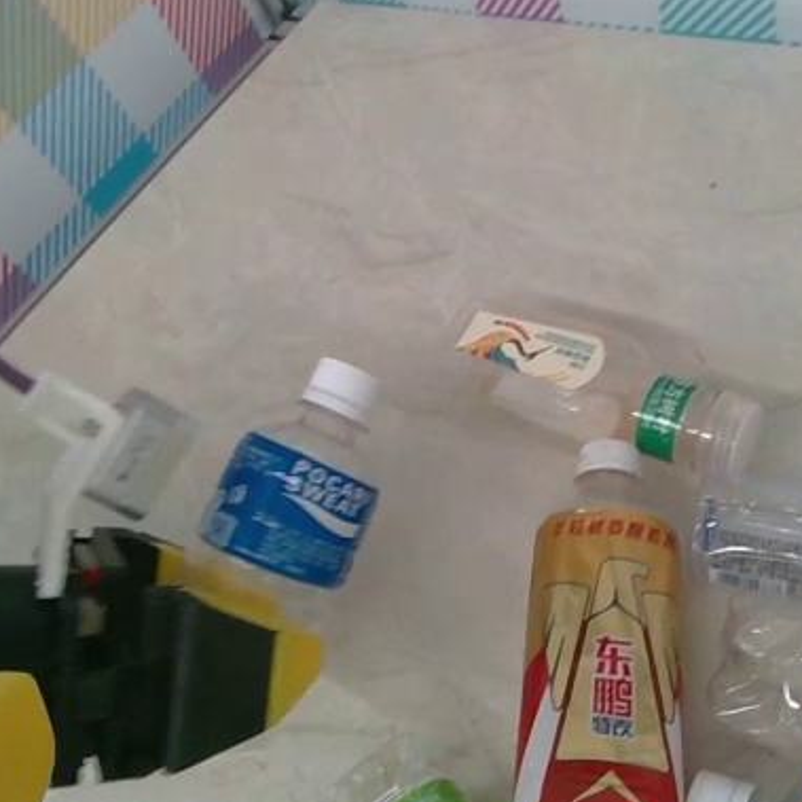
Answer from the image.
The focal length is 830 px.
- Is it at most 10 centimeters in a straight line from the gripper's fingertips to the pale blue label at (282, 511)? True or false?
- false
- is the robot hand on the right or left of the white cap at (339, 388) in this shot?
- right
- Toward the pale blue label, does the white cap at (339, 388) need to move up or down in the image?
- down
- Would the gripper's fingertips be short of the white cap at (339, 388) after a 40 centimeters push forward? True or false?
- false
